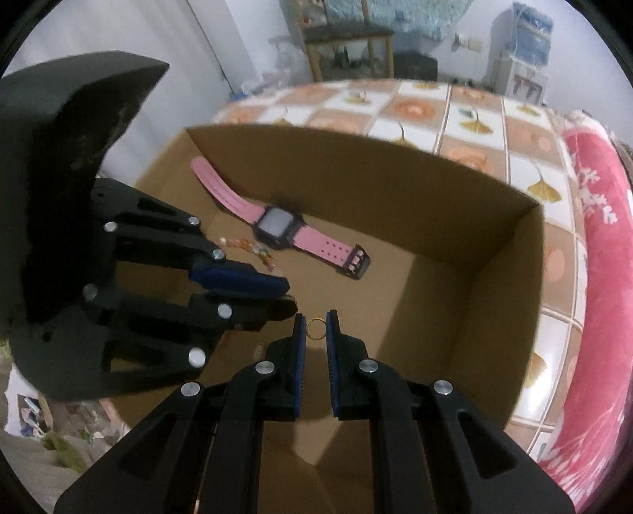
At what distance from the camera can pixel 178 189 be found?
21.1 cm

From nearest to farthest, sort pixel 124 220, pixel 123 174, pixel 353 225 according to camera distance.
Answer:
pixel 124 220
pixel 353 225
pixel 123 174

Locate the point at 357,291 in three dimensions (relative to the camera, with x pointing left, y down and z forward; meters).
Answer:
(-0.038, 0.024, 0.207)

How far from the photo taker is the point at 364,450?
15.2cm

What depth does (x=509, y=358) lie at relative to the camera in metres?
0.08

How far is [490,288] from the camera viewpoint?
14.2 cm

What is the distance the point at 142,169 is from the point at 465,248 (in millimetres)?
1347

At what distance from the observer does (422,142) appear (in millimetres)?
263

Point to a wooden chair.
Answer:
(348, 31)

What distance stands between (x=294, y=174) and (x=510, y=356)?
20.3 cm

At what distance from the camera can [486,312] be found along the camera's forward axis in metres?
0.13

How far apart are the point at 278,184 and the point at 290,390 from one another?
19.2cm

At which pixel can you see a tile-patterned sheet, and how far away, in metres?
[455, 119], 0.271 metres

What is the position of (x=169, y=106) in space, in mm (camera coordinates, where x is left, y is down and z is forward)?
(772, -840, 947)

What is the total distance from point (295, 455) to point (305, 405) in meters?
0.05

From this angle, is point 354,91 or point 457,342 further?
point 354,91

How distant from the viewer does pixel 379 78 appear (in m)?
1.09

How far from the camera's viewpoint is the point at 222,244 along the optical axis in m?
0.25

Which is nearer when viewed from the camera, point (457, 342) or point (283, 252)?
point (457, 342)
